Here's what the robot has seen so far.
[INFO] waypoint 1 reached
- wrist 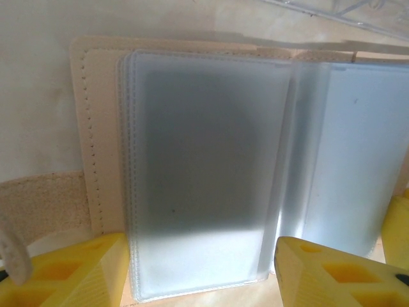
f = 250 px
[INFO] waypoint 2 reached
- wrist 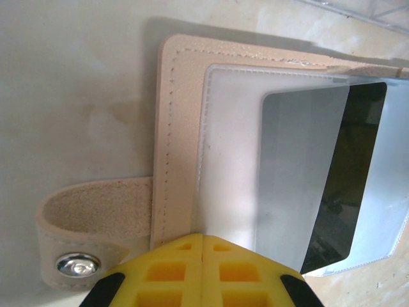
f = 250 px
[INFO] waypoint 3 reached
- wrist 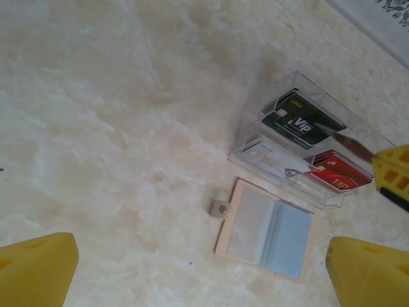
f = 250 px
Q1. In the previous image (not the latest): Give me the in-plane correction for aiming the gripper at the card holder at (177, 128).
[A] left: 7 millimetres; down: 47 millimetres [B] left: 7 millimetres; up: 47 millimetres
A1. B

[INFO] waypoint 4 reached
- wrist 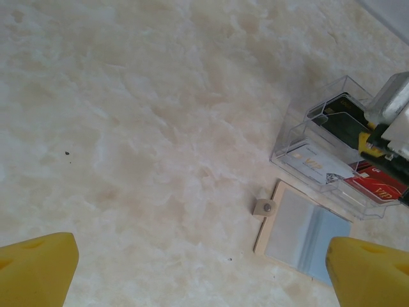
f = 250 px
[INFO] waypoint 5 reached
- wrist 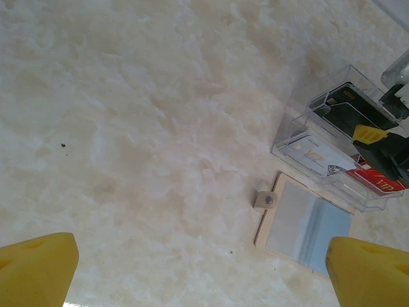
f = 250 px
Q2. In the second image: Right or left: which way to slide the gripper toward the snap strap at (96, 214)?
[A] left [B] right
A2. A

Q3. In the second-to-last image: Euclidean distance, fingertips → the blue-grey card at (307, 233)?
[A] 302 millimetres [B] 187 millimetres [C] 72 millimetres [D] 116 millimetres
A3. A

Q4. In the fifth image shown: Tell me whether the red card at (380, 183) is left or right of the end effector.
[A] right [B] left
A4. A

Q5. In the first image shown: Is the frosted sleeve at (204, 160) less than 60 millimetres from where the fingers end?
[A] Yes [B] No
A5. A

